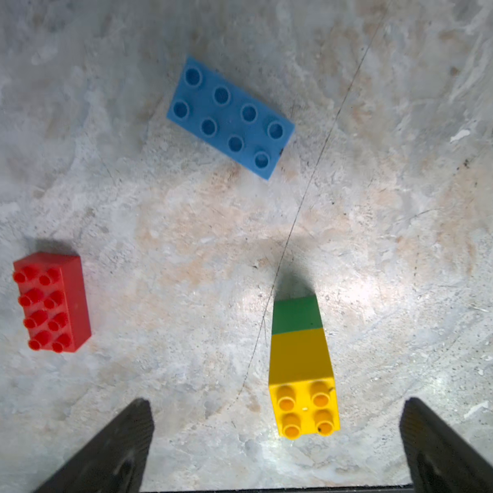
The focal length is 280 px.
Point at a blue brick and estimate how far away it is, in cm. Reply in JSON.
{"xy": [230, 117], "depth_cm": 14.9}
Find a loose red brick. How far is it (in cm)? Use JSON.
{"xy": [53, 300], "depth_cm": 18.3}
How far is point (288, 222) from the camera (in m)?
0.18
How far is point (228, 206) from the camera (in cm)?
18.3
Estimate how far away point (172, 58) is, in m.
0.16
